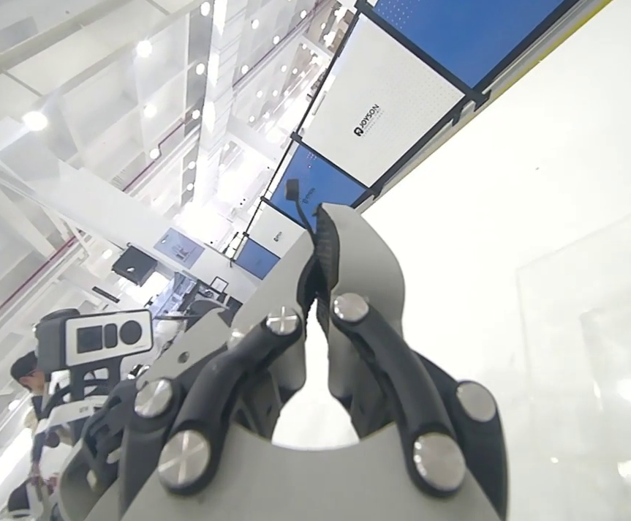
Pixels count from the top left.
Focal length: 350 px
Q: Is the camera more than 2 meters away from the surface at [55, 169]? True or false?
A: true
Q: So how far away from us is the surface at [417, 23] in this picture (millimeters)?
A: around 1841 millimeters
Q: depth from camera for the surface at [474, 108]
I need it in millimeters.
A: around 2044 millimeters
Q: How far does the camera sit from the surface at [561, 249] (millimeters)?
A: around 215 millimeters
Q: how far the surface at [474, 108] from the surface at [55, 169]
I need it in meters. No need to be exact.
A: around 5.35 meters
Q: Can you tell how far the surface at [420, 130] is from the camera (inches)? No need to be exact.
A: around 93 inches
